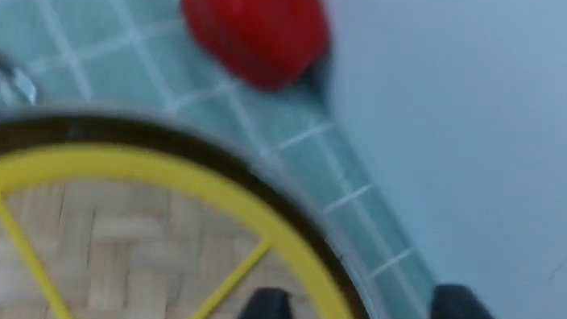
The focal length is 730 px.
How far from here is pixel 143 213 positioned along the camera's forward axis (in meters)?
0.28

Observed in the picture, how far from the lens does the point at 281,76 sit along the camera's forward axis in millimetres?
371

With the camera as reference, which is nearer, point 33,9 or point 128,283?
point 128,283

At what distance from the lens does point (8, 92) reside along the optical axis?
34.1 centimetres

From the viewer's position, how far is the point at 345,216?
1.262 feet

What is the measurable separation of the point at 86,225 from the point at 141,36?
139 mm

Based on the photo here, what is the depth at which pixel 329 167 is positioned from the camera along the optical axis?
1.285 ft

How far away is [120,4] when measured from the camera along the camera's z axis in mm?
378

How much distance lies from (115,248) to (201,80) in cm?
13.7

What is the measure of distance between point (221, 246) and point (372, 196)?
0.427ft

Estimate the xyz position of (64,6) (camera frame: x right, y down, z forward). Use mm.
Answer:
(-107, -76, 365)

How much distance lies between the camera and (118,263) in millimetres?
271

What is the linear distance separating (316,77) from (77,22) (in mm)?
126

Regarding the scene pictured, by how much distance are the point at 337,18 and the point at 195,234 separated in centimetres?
14.1

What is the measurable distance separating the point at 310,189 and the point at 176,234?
115 mm

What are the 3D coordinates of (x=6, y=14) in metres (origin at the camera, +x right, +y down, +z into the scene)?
(-0.130, -0.068, 0.351)

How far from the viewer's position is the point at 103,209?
0.27 m

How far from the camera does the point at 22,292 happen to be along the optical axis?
0.25 m

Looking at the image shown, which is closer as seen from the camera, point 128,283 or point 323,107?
point 128,283

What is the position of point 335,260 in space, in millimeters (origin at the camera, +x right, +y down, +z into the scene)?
(22, 42, 305)
